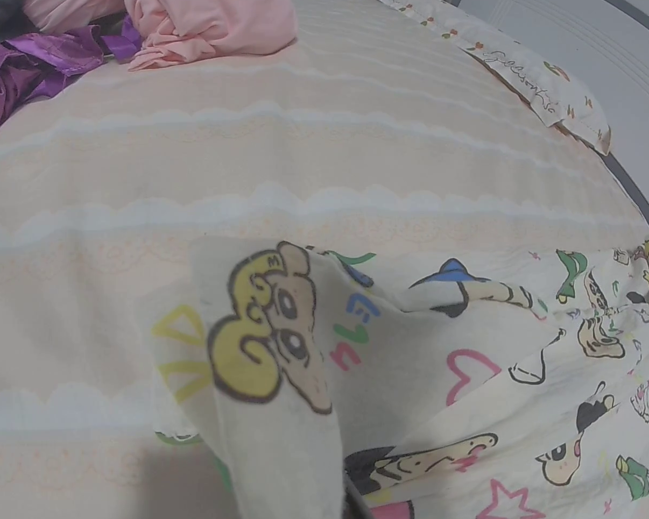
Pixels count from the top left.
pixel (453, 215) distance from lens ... 15.5 centimetres.
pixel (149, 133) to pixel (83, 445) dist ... 15.0 centimetres.
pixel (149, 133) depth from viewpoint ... 13.4 centimetres.
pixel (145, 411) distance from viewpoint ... 6.4 centimetres.
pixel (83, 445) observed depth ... 5.2 centimetres.
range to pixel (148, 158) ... 12.3 centimetres.
